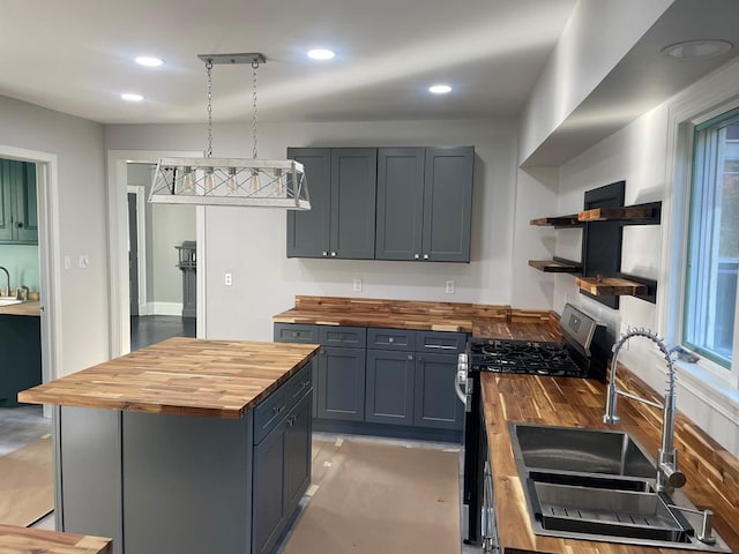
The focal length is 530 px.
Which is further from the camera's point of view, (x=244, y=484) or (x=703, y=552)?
(x=244, y=484)

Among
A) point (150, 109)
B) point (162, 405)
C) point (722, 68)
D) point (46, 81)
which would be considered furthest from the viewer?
point (150, 109)

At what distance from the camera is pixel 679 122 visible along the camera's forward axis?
1.89 m

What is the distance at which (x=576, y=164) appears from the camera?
3439 mm

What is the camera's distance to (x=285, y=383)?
2520mm

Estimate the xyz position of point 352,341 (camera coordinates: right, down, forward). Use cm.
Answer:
(-13, 48, 396)

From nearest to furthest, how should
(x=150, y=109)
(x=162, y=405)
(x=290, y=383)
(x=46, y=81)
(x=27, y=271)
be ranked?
(x=162, y=405) → (x=290, y=383) → (x=46, y=81) → (x=150, y=109) → (x=27, y=271)

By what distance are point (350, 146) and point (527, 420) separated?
300 centimetres

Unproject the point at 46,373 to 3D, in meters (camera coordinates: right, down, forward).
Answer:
(-2.63, 0.79, 4.30)

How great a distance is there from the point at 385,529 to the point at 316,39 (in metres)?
2.50

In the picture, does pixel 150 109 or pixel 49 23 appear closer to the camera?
pixel 49 23

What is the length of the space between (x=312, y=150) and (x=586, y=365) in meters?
2.62

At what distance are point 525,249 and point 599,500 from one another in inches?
110

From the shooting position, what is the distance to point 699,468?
155 cm

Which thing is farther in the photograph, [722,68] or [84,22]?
[84,22]

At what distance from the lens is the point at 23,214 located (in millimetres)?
4652

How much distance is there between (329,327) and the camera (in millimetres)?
3992

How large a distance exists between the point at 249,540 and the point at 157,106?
3205 mm

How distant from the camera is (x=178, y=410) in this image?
1996 mm

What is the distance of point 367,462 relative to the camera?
11.9 ft

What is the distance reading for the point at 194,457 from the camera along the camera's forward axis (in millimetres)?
2127

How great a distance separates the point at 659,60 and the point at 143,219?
27.2ft

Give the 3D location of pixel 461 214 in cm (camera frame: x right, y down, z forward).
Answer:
(70, -48, 405)
